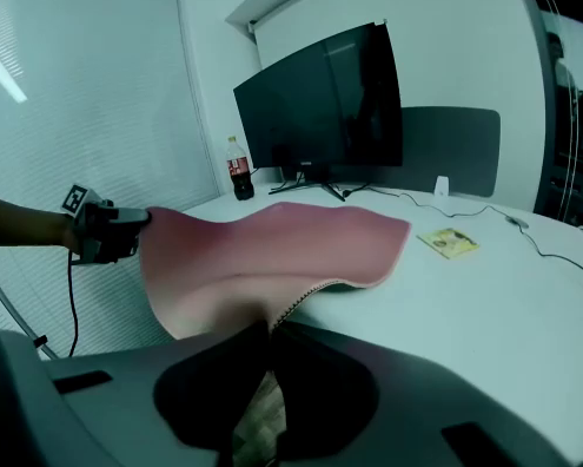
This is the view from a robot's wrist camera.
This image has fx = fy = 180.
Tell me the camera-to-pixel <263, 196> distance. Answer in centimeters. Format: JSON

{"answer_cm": 70.9}

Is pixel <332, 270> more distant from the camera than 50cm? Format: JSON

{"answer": false}

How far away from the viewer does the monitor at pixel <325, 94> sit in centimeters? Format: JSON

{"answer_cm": 44.0}

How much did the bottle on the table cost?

Can't tell from the photo.

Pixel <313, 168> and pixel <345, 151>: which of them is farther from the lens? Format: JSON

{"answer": "pixel <313, 168>"}

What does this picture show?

Grippers hold up a pinkish sheet of fabric over a white table that also has a monitor, a bottle of dark drink and a small yellow packet on it.

